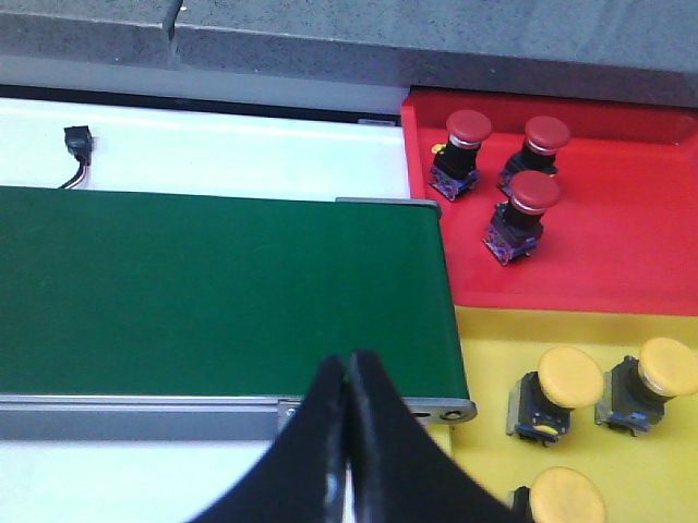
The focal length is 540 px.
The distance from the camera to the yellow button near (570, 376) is 31.1 centimeters.
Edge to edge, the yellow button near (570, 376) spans 3.6 centimeters.
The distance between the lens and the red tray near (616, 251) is 47.3 centimeters.
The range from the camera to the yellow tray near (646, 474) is 35.6 centimeters.
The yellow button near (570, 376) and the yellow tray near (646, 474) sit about 11.1 centimeters from each other.
